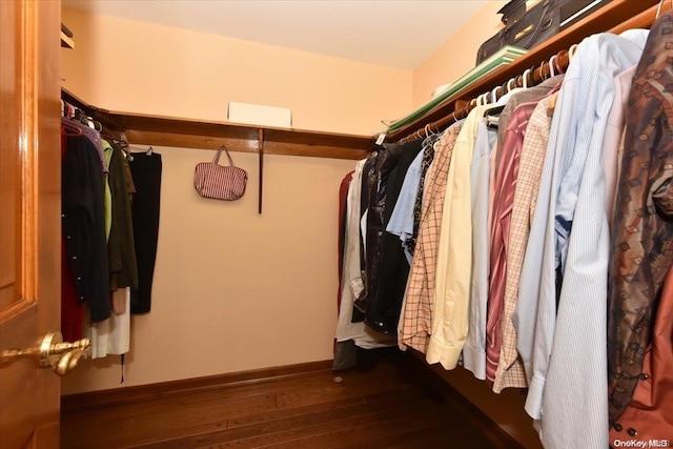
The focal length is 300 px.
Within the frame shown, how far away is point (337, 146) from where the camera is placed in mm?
2104

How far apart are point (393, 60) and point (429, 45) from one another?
272 millimetres

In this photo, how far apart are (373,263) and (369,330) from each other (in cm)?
67

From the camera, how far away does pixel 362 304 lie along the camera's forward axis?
161 cm

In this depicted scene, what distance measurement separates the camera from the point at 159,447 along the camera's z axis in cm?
144

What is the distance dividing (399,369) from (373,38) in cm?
227

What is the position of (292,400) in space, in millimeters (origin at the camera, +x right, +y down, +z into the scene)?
(-264, 1064, 1802)

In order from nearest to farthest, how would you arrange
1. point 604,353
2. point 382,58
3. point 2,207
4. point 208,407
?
1. point 2,207
2. point 604,353
3. point 208,407
4. point 382,58

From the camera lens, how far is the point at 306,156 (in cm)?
206

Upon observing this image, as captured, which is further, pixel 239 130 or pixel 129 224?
pixel 239 130

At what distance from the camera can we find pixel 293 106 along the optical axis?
6.68 ft

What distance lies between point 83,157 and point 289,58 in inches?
55.1

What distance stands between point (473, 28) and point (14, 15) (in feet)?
6.37

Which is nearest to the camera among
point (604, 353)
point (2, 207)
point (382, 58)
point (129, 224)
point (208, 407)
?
point (2, 207)

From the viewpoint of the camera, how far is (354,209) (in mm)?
1698

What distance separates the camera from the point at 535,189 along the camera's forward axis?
2.35 ft

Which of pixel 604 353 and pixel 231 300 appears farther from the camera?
pixel 231 300

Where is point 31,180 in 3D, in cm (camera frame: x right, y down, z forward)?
(-48, -7, 47)

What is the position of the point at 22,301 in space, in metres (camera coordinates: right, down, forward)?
(-0.48, 0.12, 0.45)

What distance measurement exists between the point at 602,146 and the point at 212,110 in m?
1.93

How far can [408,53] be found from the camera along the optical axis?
2.06 metres

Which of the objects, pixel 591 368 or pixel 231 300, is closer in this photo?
pixel 591 368

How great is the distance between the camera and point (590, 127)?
24.1 inches
